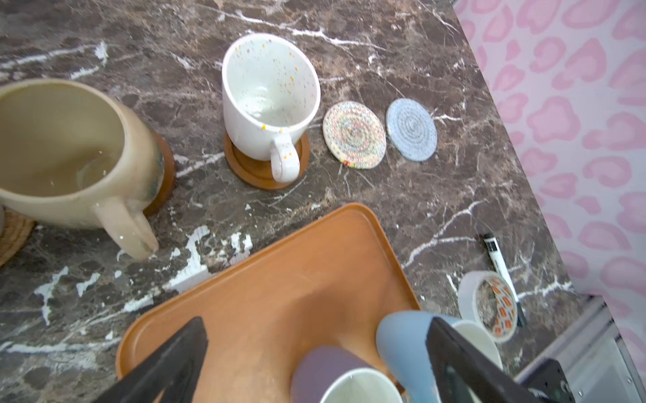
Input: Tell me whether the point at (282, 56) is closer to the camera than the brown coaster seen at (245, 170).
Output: yes
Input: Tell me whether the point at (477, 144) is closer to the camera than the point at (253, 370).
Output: no
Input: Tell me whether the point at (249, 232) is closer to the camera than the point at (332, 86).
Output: yes
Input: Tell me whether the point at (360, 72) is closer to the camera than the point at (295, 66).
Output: no
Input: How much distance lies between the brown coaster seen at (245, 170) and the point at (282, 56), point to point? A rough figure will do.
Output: about 12 cm
